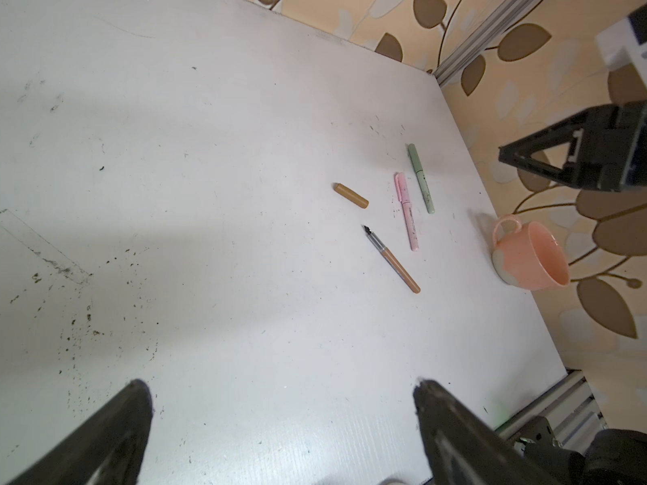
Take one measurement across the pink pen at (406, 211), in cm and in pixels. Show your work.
Real size ≈ 13.5 cm
Edge pixels: (398, 172), (415, 250)
Size in pixels = √((415 − 398)² + (250 − 172)²) = 80 px
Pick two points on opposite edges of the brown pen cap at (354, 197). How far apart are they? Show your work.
Real size ≈ 6.0 cm
Edge pixels: (334, 185), (367, 205)
Size in pixels = √((367 − 334)² + (205 − 185)²) = 39 px
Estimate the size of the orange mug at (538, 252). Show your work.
Real size ≈ 12.6 cm
Edge pixels: (493, 252), (563, 252)
Size in pixels = 563 − 493 = 70 px
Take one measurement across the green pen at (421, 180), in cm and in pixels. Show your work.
Real size ≈ 13.8 cm
Edge pixels: (409, 144), (432, 213)
Size in pixels = √((432 − 409)² + (213 − 144)²) = 73 px
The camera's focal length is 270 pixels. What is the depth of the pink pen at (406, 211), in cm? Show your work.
Distance = focal length × real size / size in pixels = 270 × 13.5 / 80 = 45.6 cm
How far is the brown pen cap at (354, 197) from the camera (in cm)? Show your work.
Distance = focal length × real size / size in pixels = 270 × 6.0 / 39 = 41.5 cm
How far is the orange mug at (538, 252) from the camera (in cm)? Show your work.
Distance = focal length × real size / size in pixels = 270 × 12.6 / 70 = 48.6 cm
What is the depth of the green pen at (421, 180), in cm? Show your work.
Distance = focal length × real size / size in pixels = 270 × 13.8 / 73 = 51.0 cm
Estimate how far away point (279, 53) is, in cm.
46.0
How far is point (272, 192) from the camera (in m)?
0.35
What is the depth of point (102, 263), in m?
0.24
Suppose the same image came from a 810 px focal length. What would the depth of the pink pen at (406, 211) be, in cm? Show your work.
Distance = focal length × real size / size in pixels = 810 × 13.5 / 80 = 136.7 cm
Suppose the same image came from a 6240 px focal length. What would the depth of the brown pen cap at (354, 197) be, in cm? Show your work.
Distance = focal length × real size / size in pixels = 6240 × 6.0 / 39 = 960.0 cm
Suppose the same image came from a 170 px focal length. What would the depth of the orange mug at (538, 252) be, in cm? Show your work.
Distance = focal length × real size / size in pixels = 170 × 12.6 / 70 = 30.6 cm
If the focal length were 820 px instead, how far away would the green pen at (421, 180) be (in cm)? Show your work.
Distance = focal length × real size / size in pixels = 820 × 13.8 / 73 = 155.0 cm
